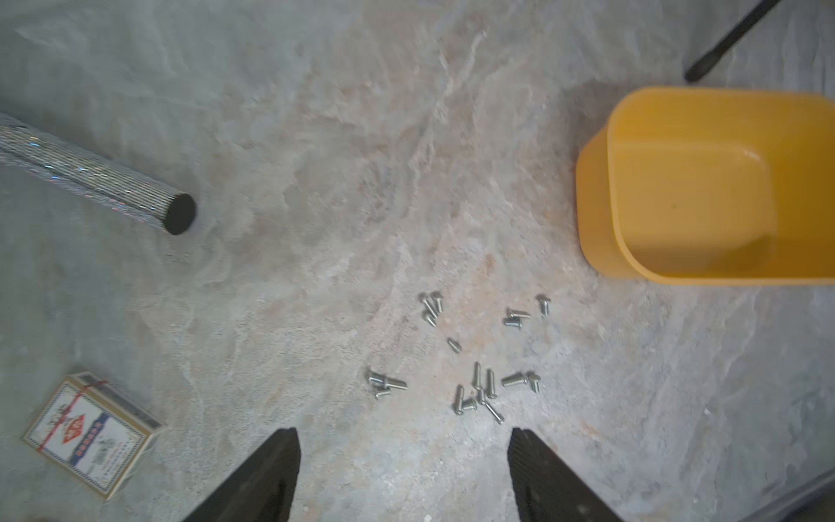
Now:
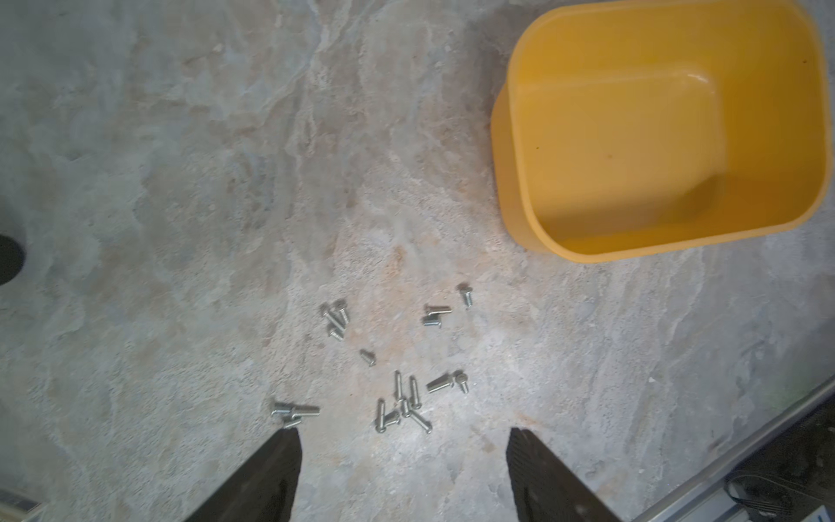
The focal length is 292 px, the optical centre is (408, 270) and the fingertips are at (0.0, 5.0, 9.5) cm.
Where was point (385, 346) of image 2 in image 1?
[469, 338]
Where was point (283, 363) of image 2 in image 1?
[381, 338]
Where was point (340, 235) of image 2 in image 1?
[443, 238]
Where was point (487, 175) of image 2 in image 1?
[568, 207]
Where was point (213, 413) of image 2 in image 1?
[316, 371]
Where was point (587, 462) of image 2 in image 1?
[643, 481]
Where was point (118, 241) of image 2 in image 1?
[268, 216]
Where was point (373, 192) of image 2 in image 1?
[473, 208]
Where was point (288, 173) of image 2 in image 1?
[407, 183]
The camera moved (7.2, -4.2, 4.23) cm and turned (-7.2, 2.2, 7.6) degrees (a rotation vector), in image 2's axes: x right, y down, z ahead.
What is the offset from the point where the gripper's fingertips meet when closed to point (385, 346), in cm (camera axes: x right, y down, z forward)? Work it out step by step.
Match in image 1: (469, 338)
Lens distortion: small
Corrected for the turn = (469, 338) rotated by (7.2, -2.2, -7.6) degrees = (462, 292)
Shift in x = 462 - 385 = 77 px
Pixels from centre = 462 - 408 = 54 px
Depth = (focal length × move right - pixels from centre × move ahead) / shift = (292 × 7.2 - 54 × 4.23) / 77 = (2102.4 - 228.42) / 77 = 1873.98 / 77 = 24.3 cm
Right of the camera ≈ -1.9 cm
Down from the camera ≈ 5.9 cm
From the fingertips = (right, down, depth) - fingertips = (-1.9, 5.9, 24.3) - (0.0, 5.0, 9.5) = (-1.9, 0.9, 14.8) cm
Between the fingers? no
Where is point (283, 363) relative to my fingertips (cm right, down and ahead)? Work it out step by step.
Match in image 1: (381, 338)
Lens distortion: small
Corrected for the turn = (381, 338) rotated by (7.2, -2.2, -7.6) degrees = (377, 304)
Shift in x = 377 - 283 = 94 px
Pixels from centre = 377 - 408 = -31 px
Depth = (focal length × move right - pixels from centre × move ahead) / shift = (292 × 7.2 - (-31) × 4.23) / 94 = (2102.4 - (-131.13)) / 94 = 2233.53 / 94 = 23.8 cm
Right of the camera ≈ -10.1 cm
Down from the camera ≈ 7.1 cm
From the fingertips = (right, down, depth) - fingertips = (-10.1, 7.1, 23.8) - (0.0, 5.0, 9.5) = (-10.1, 2.1, 14.3) cm
Between the fingers? no
